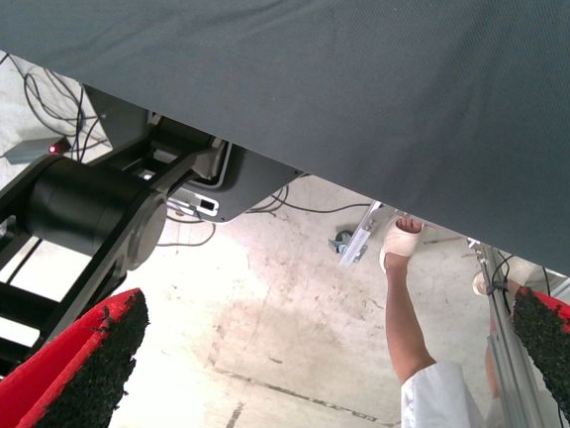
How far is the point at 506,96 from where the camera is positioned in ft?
0.63

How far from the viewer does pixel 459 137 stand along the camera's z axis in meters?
0.21

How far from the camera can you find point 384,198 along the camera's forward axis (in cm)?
24.9

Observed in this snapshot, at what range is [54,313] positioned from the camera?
407mm

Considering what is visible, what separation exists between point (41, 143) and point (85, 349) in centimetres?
131.1

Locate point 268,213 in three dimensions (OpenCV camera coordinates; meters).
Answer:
(-0.051, -0.002, 1.206)

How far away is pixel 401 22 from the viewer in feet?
0.60

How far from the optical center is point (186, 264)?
1.44m

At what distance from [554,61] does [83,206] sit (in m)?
0.51

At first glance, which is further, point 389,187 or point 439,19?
point 389,187

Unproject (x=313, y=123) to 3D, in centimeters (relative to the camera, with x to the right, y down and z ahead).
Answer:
(1.7, -5.4, 22.7)

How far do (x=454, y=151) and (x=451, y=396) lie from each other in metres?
0.77

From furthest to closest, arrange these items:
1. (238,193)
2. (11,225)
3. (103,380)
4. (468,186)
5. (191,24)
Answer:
(238,193)
(11,225)
(468,186)
(191,24)
(103,380)

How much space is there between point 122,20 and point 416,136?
0.18m

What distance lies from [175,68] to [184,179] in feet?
1.84

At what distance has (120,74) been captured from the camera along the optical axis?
233mm

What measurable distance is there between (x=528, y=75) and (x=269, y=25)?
0.439 feet

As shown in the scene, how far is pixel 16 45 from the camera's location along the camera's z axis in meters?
0.23

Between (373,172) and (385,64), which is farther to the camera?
(373,172)

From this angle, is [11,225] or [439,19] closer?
[439,19]

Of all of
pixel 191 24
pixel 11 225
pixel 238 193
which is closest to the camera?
pixel 191 24

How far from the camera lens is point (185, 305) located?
1.60 metres

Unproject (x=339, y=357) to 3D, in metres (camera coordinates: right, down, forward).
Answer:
(0.235, 0.611, 1.622)
